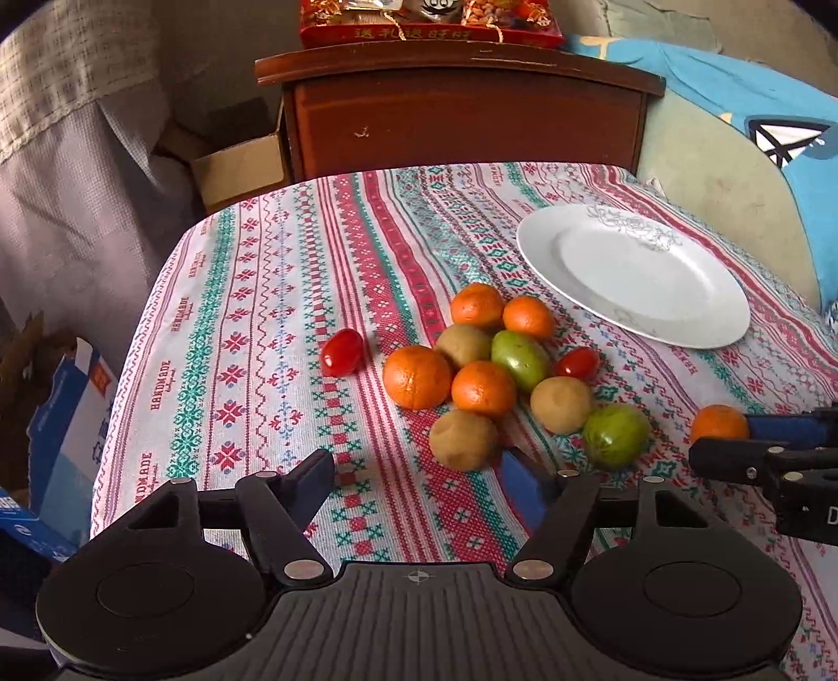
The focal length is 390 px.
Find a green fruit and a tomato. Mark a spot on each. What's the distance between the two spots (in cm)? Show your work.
Green fruit: at (615, 434), depth ≈ 14.9 cm
Tomato: at (341, 353), depth ≈ 20.1 cm
Gap across the image ≈ 12.8 cm
Depth gap = 20.1 - 14.9 = 5.2 cm
Total distance = √(gap across the image² + depth gap²) = √(12.8² + 5.2²) = 13.8 cm
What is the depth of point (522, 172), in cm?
40.7
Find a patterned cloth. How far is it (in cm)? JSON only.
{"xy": [222, 393], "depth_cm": 19.9}
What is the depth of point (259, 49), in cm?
51.7
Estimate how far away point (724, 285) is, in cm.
25.7
